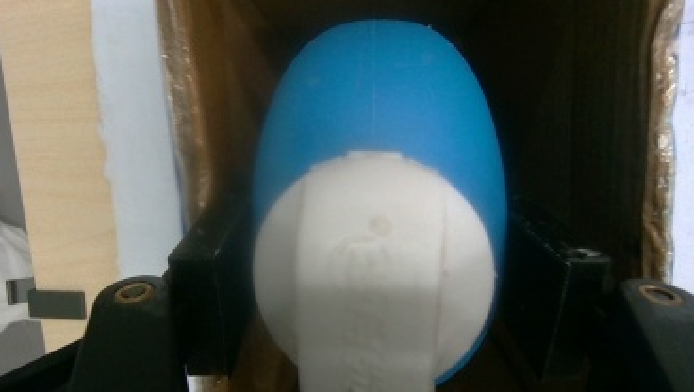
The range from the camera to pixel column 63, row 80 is twenty-seven centimetres.
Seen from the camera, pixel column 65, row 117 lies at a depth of twenty-eight centimetres.
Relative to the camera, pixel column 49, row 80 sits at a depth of twenty-seven centimetres.
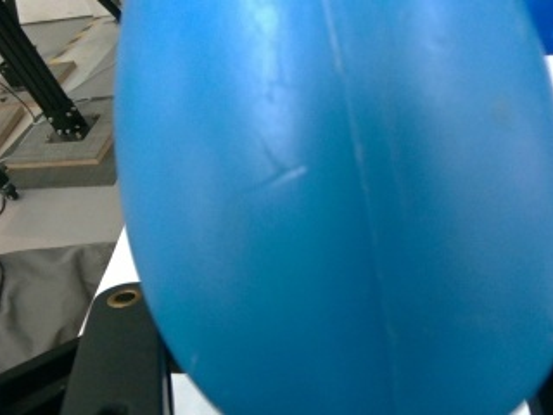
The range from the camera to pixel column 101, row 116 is one hundred sixty centimetres.
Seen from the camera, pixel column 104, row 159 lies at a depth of one hundred forty-four centimetres.
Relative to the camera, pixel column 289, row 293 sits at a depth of five centimetres.
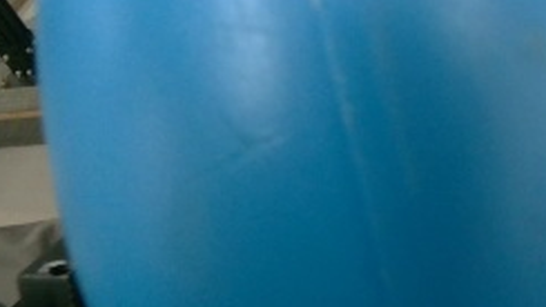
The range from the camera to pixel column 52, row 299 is seven centimetres.
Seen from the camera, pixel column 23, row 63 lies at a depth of one hundred fifty-seven centimetres.
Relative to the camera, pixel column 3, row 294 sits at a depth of thirty-seven centimetres.
